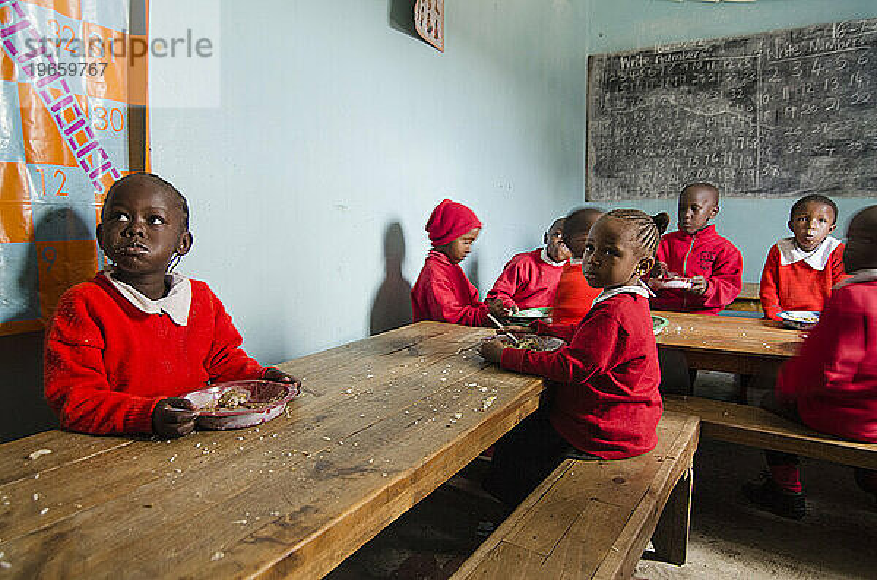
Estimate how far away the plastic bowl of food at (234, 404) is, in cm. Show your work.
Edge pixels: (195, 412), (299, 393)
Physical span ~ 27.4 cm
Span in pixels = sqrt((299 - 195)**2 + (412 - 393)**2) = 106 px
Focal length ~ 560 px
Distance = focal length * physical span / span in pixels = 560 * 27.4 / 106 = 144.8 cm
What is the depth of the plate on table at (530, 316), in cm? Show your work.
Edge pixels: (509, 319), (551, 313)
Physical span ~ 22.6 cm
Span in pixels = sqrt((551 - 509)**2 + (319 - 313)**2) = 42 px
Distance = focal length * physical span / span in pixels = 560 * 22.6 / 42 = 301.3 cm
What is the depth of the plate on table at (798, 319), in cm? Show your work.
Edge pixels: (777, 316), (818, 317)
Physical span ~ 21.0 cm
Span in pixels = sqrt((818 - 777)**2 + (317 - 316)**2) = 41 px
Distance = focal length * physical span / span in pixels = 560 * 21.0 / 41 = 286.8 cm
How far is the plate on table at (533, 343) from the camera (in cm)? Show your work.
Edge pixels: (501, 338), (564, 343)
Physical span ~ 23.7 cm
Span in pixels = sqrt((564 - 501)**2 + (343 - 338)**2) = 63 px
Distance = focal length * physical span / span in pixels = 560 * 23.7 / 63 = 210.7 cm
